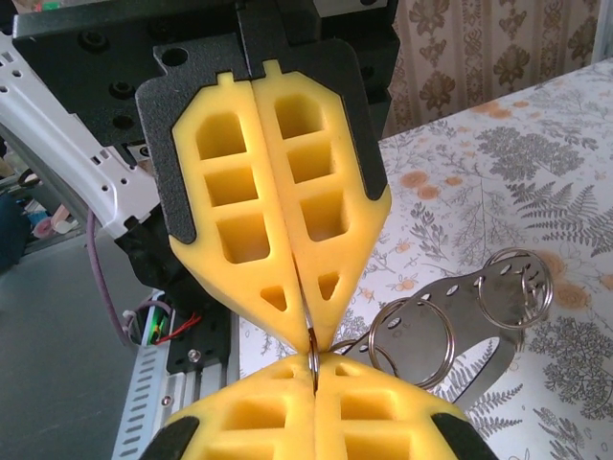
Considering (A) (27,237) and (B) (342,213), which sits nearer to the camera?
(B) (342,213)

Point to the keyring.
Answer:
(313,345)

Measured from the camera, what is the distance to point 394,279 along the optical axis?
0.411 meters

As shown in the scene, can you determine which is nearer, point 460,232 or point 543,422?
point 543,422

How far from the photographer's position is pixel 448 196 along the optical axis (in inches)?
19.13

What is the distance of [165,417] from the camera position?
36.6 cm

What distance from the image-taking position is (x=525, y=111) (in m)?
0.582

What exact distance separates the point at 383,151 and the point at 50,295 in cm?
59.0

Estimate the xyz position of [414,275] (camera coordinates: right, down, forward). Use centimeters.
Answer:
(11.4, 5.0, 40.7)

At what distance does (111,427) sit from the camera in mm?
377

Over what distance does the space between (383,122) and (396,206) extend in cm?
37.0

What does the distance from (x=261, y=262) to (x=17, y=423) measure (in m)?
0.510

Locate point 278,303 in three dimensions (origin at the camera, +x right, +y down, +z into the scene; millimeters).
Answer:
(-7, 17, 85)

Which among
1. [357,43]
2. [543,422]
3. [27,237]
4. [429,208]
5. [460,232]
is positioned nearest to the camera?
[357,43]

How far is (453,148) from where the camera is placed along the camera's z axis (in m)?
0.567

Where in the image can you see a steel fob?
(450, 307)

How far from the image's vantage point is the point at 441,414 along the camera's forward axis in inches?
2.47

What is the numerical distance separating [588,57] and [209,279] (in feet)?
2.927

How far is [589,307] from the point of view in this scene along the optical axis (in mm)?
321
